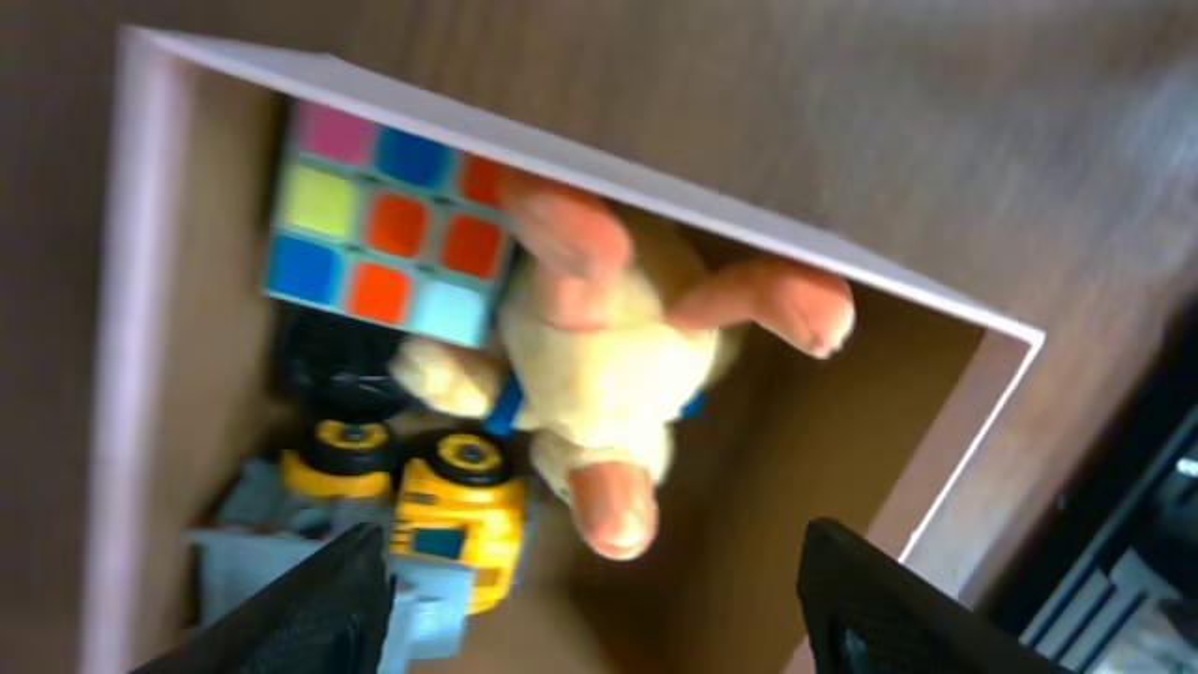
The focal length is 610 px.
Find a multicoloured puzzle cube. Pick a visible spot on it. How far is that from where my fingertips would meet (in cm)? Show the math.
Where the fingertips would meet: pixel (593, 553), depth: about 9.5 cm
Multicoloured puzzle cube: pixel (394, 246), depth: about 15.4 cm
Ahead = object depth - fingertip depth = 15.4 - 9.5 = 5.9 cm
Right of the fingertips: about -5.1 cm
Down from the fingertips: about -5.7 cm
Total distance = sqrt(ahead^2 + right^2 + down^2) = sqrt(5.9^2 + (-5.1)^2 + (-5.7)^2) = 9.7 cm
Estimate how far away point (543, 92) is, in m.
0.198
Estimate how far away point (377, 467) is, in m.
0.208
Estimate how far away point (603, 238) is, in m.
0.124
